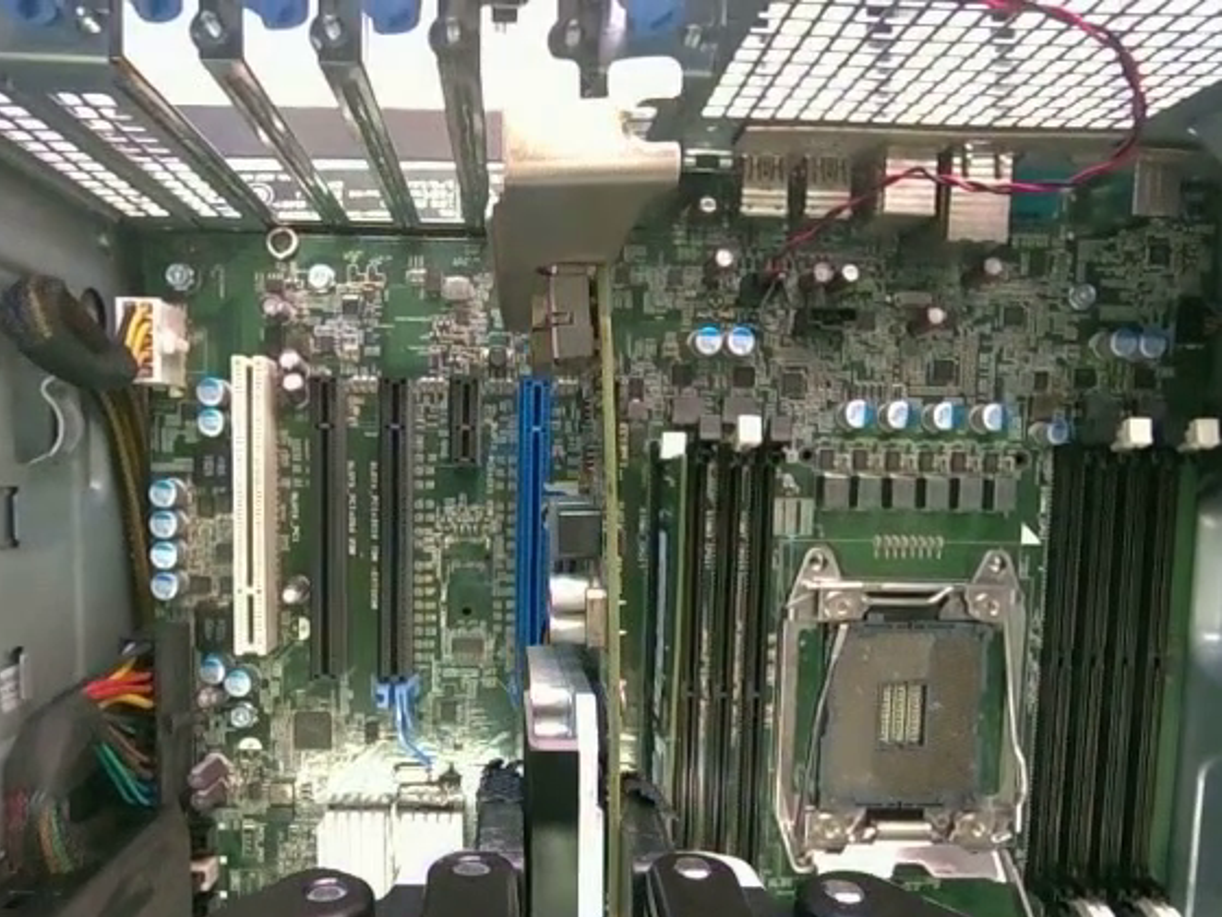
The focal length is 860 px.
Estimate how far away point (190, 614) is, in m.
0.260
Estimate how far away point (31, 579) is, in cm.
21.0
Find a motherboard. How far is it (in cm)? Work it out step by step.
Position in the image: (908, 448)
Endpoints: (161, 600), (1184, 591)
Size in pixels = sqrt((1184 - 161)^2 + (600 - 591)^2) = 1023 px
True size: about 31.5 cm
Distance = focal length * true size / size in pixels = 860 * 31.5 / 1023 = 26.5 cm
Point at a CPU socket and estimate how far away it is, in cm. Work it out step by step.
Position in the image: (900, 697)
Endpoints: (898, 866), (905, 582)
Size in pixels = sqrt((905 - 898)^2 + (866 - 582)^2) = 284 px
True size: about 8.7 cm
Distance = focal length * true size / size in pixels = 860 * 8.7 / 284 = 26.3 cm
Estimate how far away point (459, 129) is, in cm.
17.9
